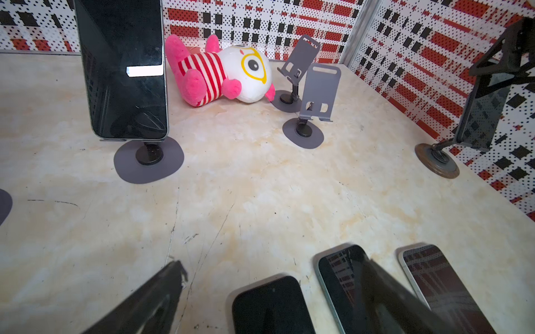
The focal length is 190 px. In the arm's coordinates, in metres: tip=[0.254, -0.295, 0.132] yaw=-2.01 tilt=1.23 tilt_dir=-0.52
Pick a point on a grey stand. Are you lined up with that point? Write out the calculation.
Grey stand: pixel (158, 167)
Spot straight below the gripper: (243, 312)
Offset right in the image ~ -0.129 m
Offset up in the image ~ 0.149 m
Image right, in the arm's axes = (cos(yaw), sin(yaw)) = (cos(-2.01), sin(-2.01)) = (-0.425, -0.905)
Image up, in the arm's axes = (-sin(yaw), cos(yaw)) = (0.905, -0.425)
Move = offset right * image right + offset up * image up = -0.129 * (-0.425, -0.905) + 0.149 * (0.905, -0.425) = (0.190, 0.053) m
Target = tip + move = (0.254, -0.295) + (0.190, 0.053) = (0.444, -0.242) m
Length of the move = sqrt(0.190**2 + 0.053**2) = 0.197 m
Lined up (within 0.02 m)? 0.197 >= 0.02, so no
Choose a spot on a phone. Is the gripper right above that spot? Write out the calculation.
Phone: pixel (121, 26)
Spot straight below the gripper: (243, 312)
Offset right in the image ~ -0.153 m
Offset up in the image ~ 0.193 m
Image right, in the arm's axes = (cos(yaw), sin(yaw)) = (cos(-2.01), sin(-2.01)) = (-0.425, -0.905)
Image up, in the arm's axes = (-sin(yaw), cos(yaw)) = (0.905, -0.425)
Move = offset right * image right + offset up * image up = -0.153 * (-0.425, -0.905) + 0.193 * (0.905, -0.425) = (0.240, 0.056) m
Target = tip + move = (0.254, -0.295) + (0.240, 0.056) = (0.494, -0.239) m
Length of the move = sqrt(0.240**2 + 0.056**2) = 0.246 m
Lined up (within 0.02 m)? 0.246 >= 0.02, so no
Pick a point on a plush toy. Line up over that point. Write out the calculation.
Plush toy: pixel (231, 72)
Spot straight below the gripper: (243, 312)
Offset right in the image ~ -0.057 m
Offset up in the image ~ 0.322 m
Image right, in the arm's axes = (cos(yaw), sin(yaw)) = (cos(-2.01), sin(-2.01)) = (-0.425, -0.905)
Image up, in the arm's axes = (-sin(yaw), cos(yaw)) = (0.905, -0.425)
Move = offset right * image right + offset up * image up = -0.057 * (-0.425, -0.905) + 0.322 * (0.905, -0.425) = (0.316, -0.085) m
Target = tip + move = (0.254, -0.295) + (0.316, -0.085) = (0.570, -0.380) m
Length of the move = sqrt(0.316**2 + (-0.085)**2) = 0.327 m
Lined up before the move (within 0.02 m)? 0.327 >= 0.02, so no
